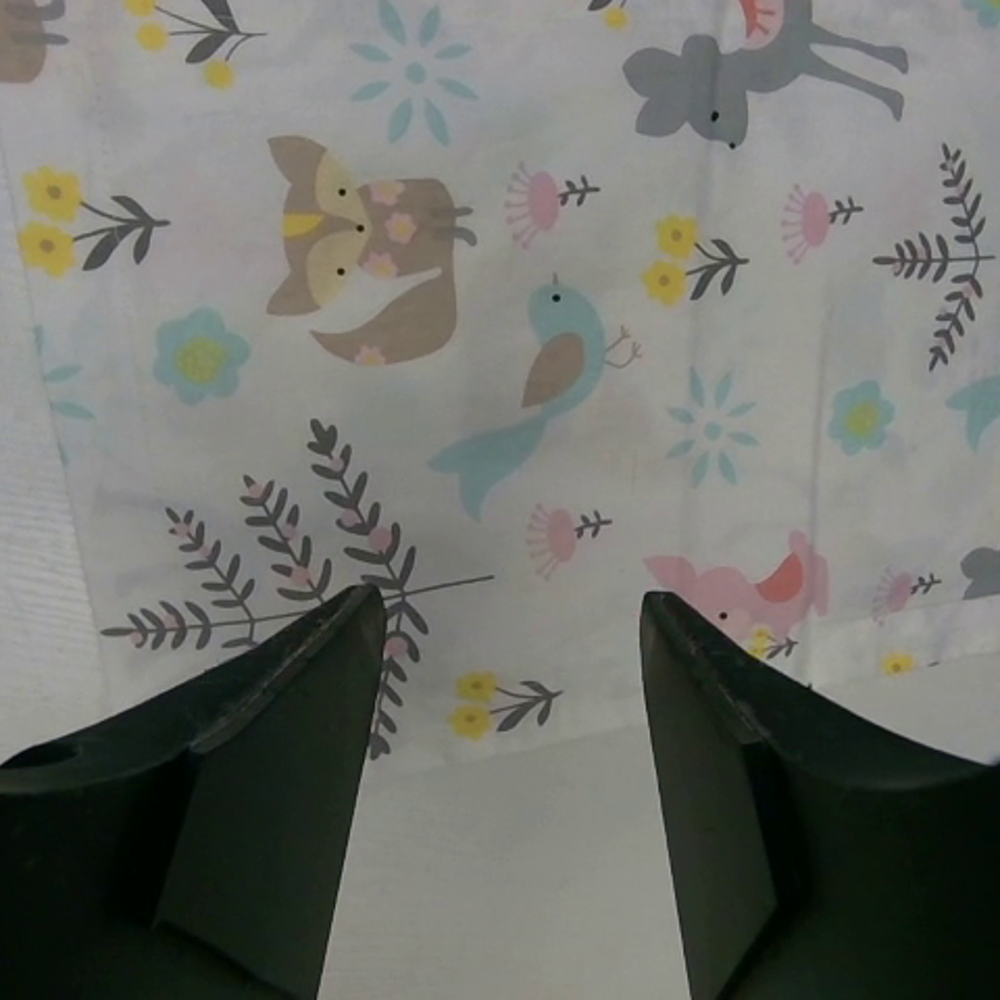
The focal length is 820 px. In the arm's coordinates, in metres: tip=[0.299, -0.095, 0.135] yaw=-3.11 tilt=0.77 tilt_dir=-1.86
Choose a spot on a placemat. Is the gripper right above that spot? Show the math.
Placemat: at (571, 313)
Going straight down, the gripper lands at: (416, 509)
Gap right in the image ≈ 0.050 m
Gap up in the image ≈ 0.062 m
Image right, in the arm's axes = (cos(yaw), sin(yaw)) = (cos(-3.11), sin(-3.11)) = (-1.000, -0.032)
Image up, in the arm's axes = (-sin(yaw), cos(yaw)) = (0.032, -1.000)
Move = gap right × image right + gap up × image up = 0.050 × (-1.000, -0.032) + 0.062 × (0.032, -1.000) = (-0.048, -0.064) m
Goal = tip + move = (0.299, -0.095) + (-0.048, -0.064) = (0.251, -0.159) m
Length of the move = √((-0.048)² + (-0.064)²) = 0.080 m
Lined up (within 0.02 m)? 0.080 ≥ 0.02, so no
